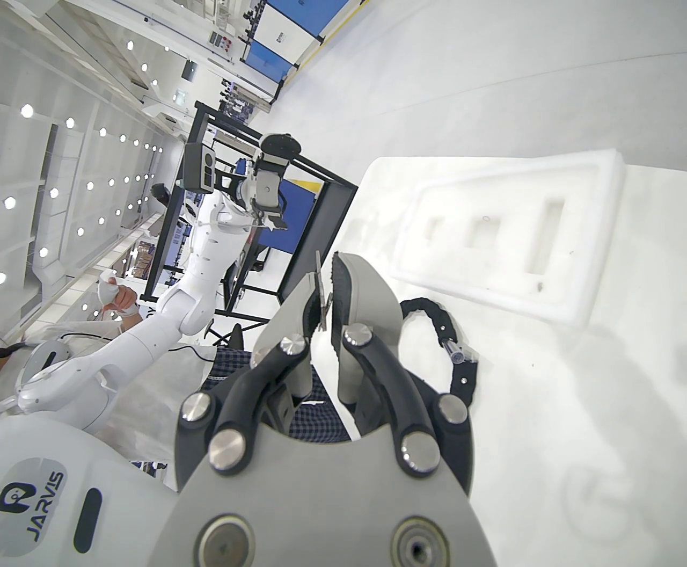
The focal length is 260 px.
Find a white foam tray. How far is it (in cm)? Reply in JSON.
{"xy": [518, 237], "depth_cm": 33.3}
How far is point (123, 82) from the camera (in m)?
4.780
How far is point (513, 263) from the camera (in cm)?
32.9
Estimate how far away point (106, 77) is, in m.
3.869
